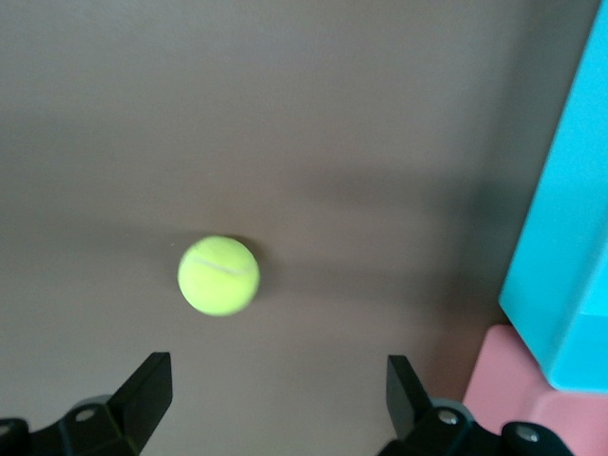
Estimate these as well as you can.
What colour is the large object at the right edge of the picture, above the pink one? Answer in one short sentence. It is bright blue.
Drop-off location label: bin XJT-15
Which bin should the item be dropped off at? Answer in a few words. Bin XJT-15
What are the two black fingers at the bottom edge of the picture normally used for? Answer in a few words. Gripping and picking things up
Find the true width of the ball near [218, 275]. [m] 0.071 metres
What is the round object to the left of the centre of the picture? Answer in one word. Ball
